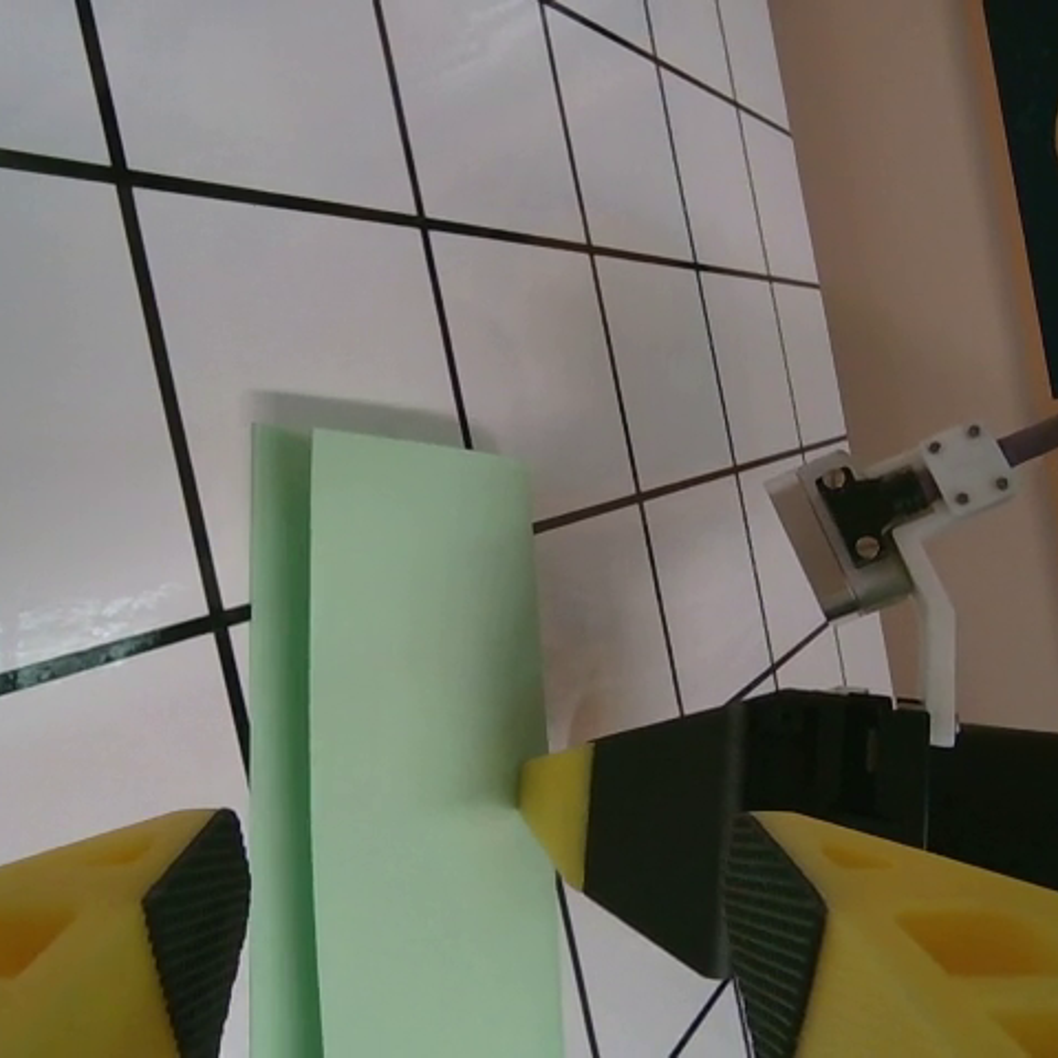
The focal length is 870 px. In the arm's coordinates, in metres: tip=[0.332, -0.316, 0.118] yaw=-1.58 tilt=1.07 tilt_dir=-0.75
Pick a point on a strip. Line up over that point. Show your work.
Strip: at (415, 706)
Going straight down, the gripper lands at: (31, 806)
Error right in the picture ≈ 0.094 m
Error up in the picture ≈ 0.022 m
Picture right, in the arm's axes = (cos(yaw), sin(yaw)) = (cos(-1.58), sin(-1.58)) = (-0.009, -1.000)
Picture up, in the arm's axes = (-sin(yaw), cos(yaw)) = (1.000, -0.009)
Move = error right * picture right + error up * picture up = 0.094 * (-0.009, -1.000) + 0.022 * (1.000, -0.009) = (0.021, -0.094) m
Target = tip + move = (0.332, -0.316) + (0.021, -0.094) = (0.353, -0.410) m
Length of the move = sqrt(0.021^2 + (-0.094)^2) = 0.096 m
Lined up before moving (within 0.02 m)? 0.096 >= 0.02, so no
